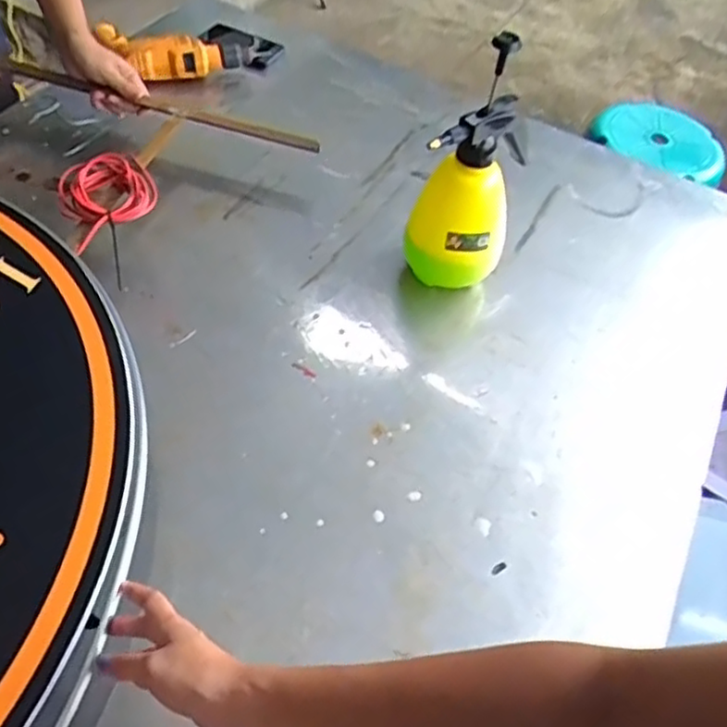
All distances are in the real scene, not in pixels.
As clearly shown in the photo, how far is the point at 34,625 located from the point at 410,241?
2.328 feet

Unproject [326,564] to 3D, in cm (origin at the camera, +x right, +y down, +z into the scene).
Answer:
(-4.1, 22.0, 75.1)

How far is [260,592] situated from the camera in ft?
2.363

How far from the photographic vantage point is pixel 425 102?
1.422 metres

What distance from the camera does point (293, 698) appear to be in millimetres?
441

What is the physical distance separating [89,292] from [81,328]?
53 mm

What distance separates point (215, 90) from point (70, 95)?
26.8 centimetres

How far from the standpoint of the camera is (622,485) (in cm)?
83.0

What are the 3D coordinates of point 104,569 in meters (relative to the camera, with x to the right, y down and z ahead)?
(-0.213, 0.169, 0.564)

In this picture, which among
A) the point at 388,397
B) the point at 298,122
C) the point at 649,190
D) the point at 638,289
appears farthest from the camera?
the point at 298,122

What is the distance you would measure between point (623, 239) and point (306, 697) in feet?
3.282

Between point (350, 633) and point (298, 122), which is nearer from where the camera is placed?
point (350, 633)

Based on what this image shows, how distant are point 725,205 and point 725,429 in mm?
756

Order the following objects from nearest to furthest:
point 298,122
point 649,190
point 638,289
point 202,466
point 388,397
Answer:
point 202,466, point 388,397, point 638,289, point 649,190, point 298,122

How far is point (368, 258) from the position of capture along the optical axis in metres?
1.115

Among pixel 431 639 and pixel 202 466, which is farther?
pixel 202 466

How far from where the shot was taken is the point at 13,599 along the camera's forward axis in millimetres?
537

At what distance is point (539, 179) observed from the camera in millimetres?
1324

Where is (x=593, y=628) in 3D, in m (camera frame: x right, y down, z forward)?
(0.237, 0.273, 0.708)

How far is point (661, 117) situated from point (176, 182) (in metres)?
1.222

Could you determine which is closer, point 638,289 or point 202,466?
point 202,466

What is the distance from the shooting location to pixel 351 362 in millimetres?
937

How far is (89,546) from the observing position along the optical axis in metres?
0.568
